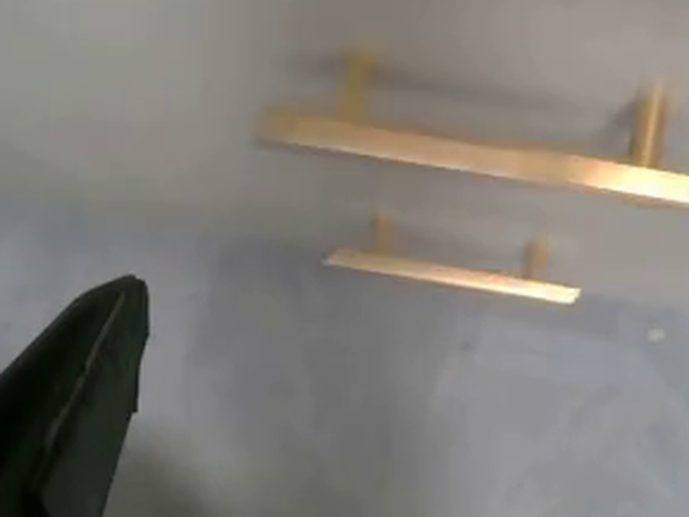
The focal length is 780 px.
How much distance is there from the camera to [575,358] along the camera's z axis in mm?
614

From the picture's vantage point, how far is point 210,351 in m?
0.64

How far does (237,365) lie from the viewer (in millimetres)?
640

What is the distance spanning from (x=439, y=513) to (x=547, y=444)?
10.4 cm

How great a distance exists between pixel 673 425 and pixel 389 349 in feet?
0.78

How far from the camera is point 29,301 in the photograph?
667 mm

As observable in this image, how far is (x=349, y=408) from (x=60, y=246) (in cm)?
28.1

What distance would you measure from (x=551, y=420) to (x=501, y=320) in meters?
0.09

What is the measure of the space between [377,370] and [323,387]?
4.7 cm

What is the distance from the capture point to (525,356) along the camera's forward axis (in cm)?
61.8

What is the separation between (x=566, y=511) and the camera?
0.60 metres

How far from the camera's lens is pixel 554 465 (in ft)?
1.99

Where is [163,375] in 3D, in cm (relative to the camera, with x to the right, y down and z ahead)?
(-15.0, 9.8, 64.8)

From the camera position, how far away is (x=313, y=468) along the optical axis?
62.8 centimetres

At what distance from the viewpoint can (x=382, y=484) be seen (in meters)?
0.62

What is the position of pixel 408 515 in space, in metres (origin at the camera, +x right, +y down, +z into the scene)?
(0.053, 0.210, 0.616)

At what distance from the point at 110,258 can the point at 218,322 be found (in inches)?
4.26

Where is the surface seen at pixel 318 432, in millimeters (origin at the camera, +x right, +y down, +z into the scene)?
(-21, 143, 630)
